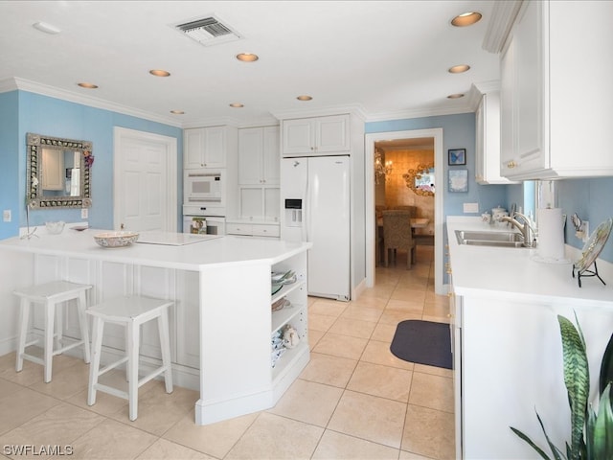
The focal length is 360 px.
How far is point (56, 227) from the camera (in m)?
3.22
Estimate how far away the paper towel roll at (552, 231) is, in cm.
198.1
